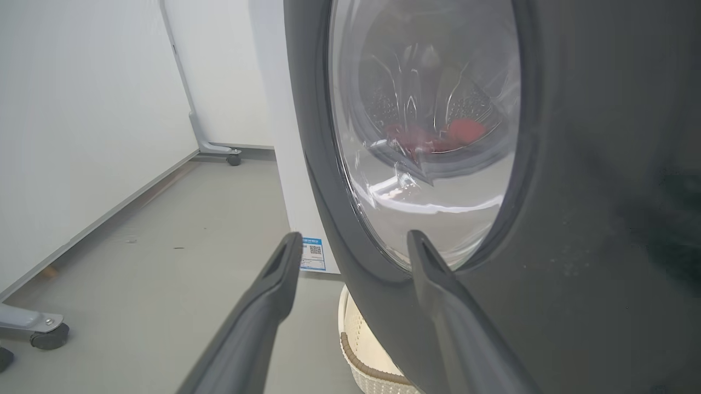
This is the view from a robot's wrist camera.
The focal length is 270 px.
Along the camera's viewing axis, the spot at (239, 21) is 865 mm out.
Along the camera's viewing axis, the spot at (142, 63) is 838 mm out.
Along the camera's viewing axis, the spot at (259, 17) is 362 mm out.
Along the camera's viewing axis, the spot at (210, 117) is 1072 mm out.
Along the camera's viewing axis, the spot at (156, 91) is 904 mm out.
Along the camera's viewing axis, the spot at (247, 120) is 1050 mm out.
